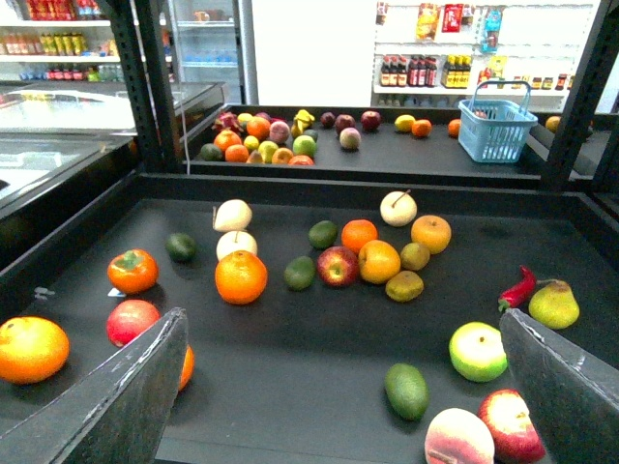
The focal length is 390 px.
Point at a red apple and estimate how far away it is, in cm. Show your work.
Location: (336, 263)
Endpoints: (316, 266), (358, 266)
Span in pixels = 358 - 316 = 42 px
Physical span ~ 8.3 cm
Distance = focal length * physical span / span in pixels = 390 * 8.3 / 42 = 77.1 cm
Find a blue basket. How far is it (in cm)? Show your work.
Location: (495, 137)
Endpoints: (461, 121), (537, 121)
Span in pixels = 537 - 461 = 76 px
Physical span ~ 24.8 cm
Distance = focal length * physical span / span in pixels = 390 * 24.8 / 76 = 127.3 cm
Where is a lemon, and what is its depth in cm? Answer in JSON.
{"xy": [404, 121], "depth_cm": 159.2}
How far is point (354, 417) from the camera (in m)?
0.538
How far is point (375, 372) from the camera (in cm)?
60.0
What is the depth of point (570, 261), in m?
0.835
